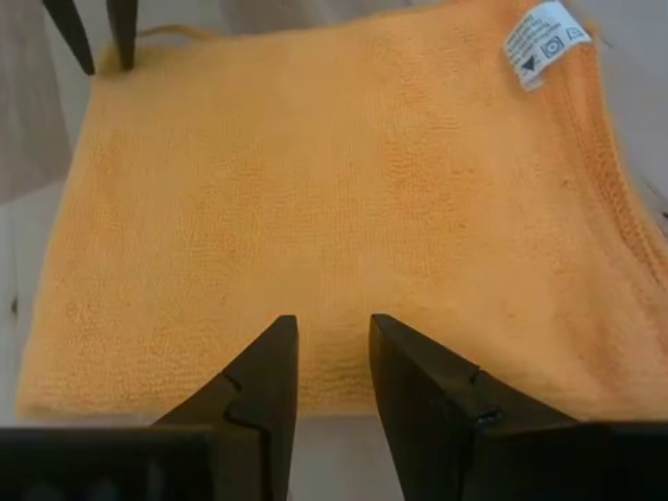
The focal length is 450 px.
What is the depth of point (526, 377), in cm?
12.2
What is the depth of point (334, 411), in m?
0.128
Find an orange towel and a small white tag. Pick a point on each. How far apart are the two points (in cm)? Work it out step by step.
Orange towel: pixel (330, 176), depth ≈ 15.7 cm
Small white tag: pixel (546, 34), depth ≈ 14.7 cm
Difference across the image ≈ 8.3 cm
Depth difference = 15.7 − 14.7 = 1.0 cm
Straight-line distance = √(difference across the image² + depth difference²) = √(8.3² + 1.0²) = 8.4 cm
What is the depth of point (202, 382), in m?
0.136
